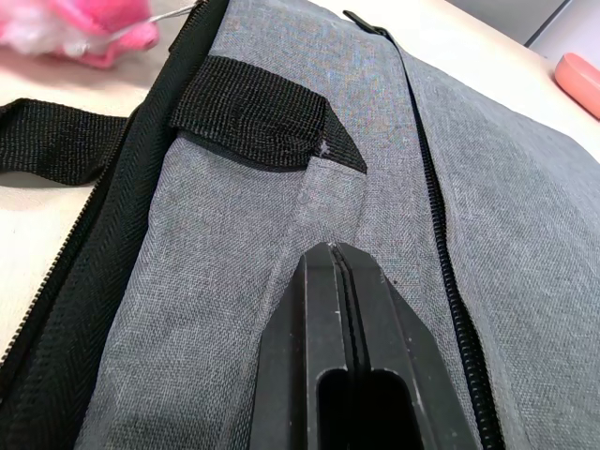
real distance the spot at x=532, y=207 to the spot at x=497, y=385 = 7.9 cm
the handle strap at x=253, y=121 camera distance = 12.4 cm
the spot at x=439, y=191 depth from viewpoint = 12.8 cm
the spot at x=532, y=207 distance to camera = 13.6 cm
